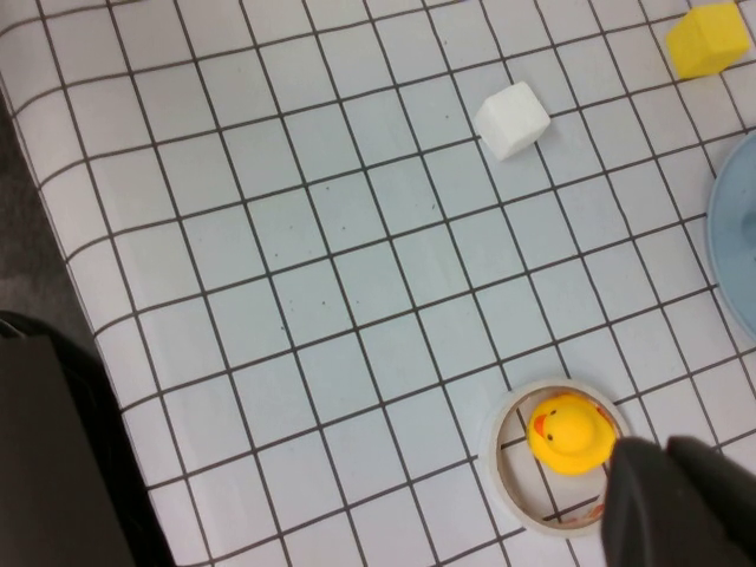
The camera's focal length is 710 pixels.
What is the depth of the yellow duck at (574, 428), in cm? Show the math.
True size ≈ 4.9 cm
Edges: (548, 468), (593, 401)
Size in the image = √((593 - 548)² + (468 - 401)²) = 81 px
Depth = focal length · true size / size in the image = 710 · 4.9 / 81 = 43.0 cm
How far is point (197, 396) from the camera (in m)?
0.413
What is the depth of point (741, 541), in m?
0.086
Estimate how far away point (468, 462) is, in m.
0.431
